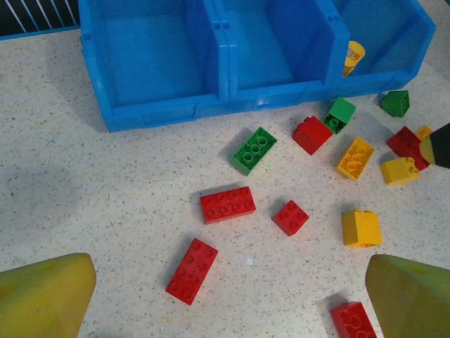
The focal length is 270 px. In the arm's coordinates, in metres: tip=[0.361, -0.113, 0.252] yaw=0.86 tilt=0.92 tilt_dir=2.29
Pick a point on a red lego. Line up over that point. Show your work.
Red lego: at (185, 284)
Going straight down, the gripper lands at: (194, 287)
Error right in the image ~ -0.010 m
Error up in the image ~ 0.004 m
Image right, in the arm's axes = (cos(yaw), sin(yaw)) = (cos(0.86), sin(0.86)) = (0.652, 0.758)
Image up, in the arm's axes = (-sin(yaw), cos(yaw)) = (-0.758, 0.652)
Move = error right * image right + error up * image up = -0.010 * (0.652, 0.758) + 0.004 * (-0.758, 0.652) = (-0.010, -0.005) m
New position = tip + move = (0.361, -0.113) + (-0.010, -0.005) = (0.351, -0.118) m
Distance to move = sqrt((-0.010)**2 + (-0.005)**2) = 0.011 m
Lined up before moving (within 0.02 m)? 0.011 < 0.02, so yes
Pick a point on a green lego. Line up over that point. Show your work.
Green lego: at (252, 151)
Going straight down, the gripper lands at: (194, 287)
Error right in the image ~ 0.066 m
Error up in the image ~ 0.165 m
Image right, in the arm's axes = (cos(yaw), sin(yaw)) = (cos(0.86), sin(0.86)) = (0.652, 0.758)
Image up, in the arm's axes = (-sin(yaw), cos(yaw)) = (-0.758, 0.652)
Move = error right * image right + error up * image up = 0.066 * (0.652, 0.758) + 0.165 * (-0.758, 0.652) = (-0.082, 0.158) m
New position = tip + move = (0.361, -0.113) + (-0.082, 0.158) = (0.279, 0.045) m
Distance to move = sqrt((-0.082)**2 + 0.158**2) = 0.178 m
Lined up before moving (within 0.02 m)? 0.178 >= 0.02, so no
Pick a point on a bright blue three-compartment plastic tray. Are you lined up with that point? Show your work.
Bright blue three-compartment plastic tray: at (169, 61)
Going straight down, the gripper lands at: (194, 287)
Error right in the image ~ -0.055 m
Error up in the image ~ 0.323 m
Image right, in the arm's axes = (cos(yaw), sin(yaw)) = (cos(0.86), sin(0.86)) = (0.652, 0.758)
Image up, in the arm's axes = (-sin(yaw), cos(yaw)) = (-0.758, 0.652)
Move = error right * image right + error up * image up = -0.055 * (0.652, 0.758) + 0.323 * (-0.758, 0.652) = (-0.281, 0.169) m
New position = tip + move = (0.361, -0.113) + (-0.281, 0.169) = (0.080, 0.056) m
Distance to move = sqrt((-0.281)**2 + 0.169**2) = 0.328 m
Lined up (within 0.02 m)? 0.328 >= 0.02, so no
